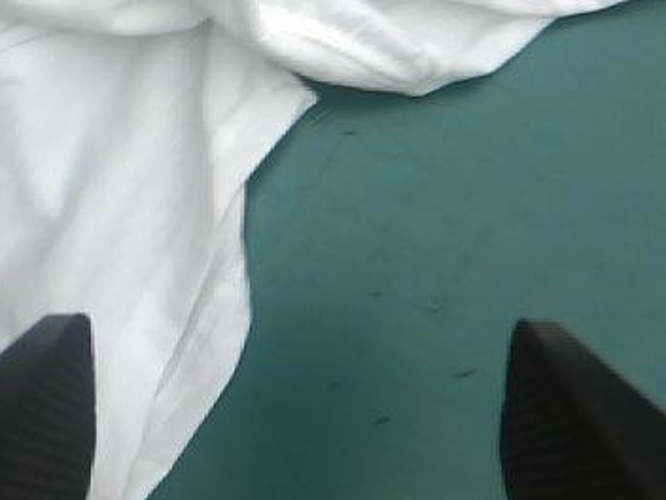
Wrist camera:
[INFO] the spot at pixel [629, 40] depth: 34 centimeters.
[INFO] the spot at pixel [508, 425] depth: 12 centimeters.
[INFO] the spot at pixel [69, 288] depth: 31 centimeters.
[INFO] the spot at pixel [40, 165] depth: 32 centimeters.
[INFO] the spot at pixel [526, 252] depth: 33 centimeters.
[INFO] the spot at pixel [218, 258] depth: 32 centimeters.
